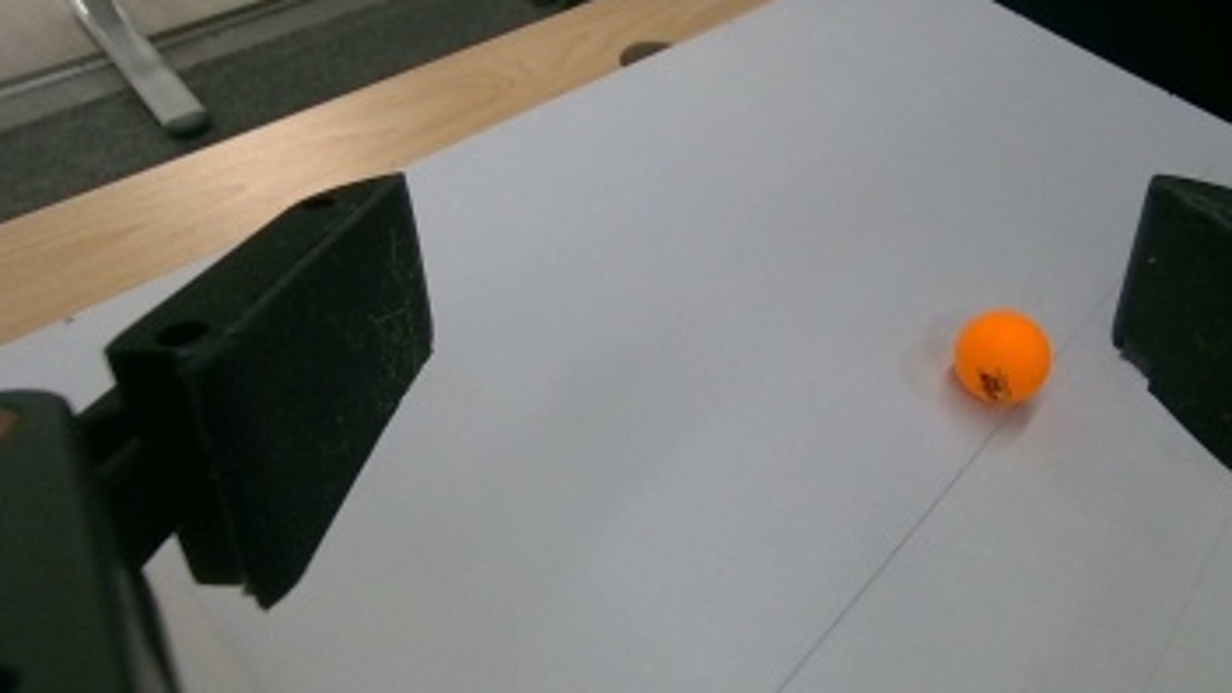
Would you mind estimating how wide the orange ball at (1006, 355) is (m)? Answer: Around 0.037 metres across.
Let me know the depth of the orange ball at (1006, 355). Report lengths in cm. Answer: The orange ball at (1006, 355) sits about 31.6 centimetres away.
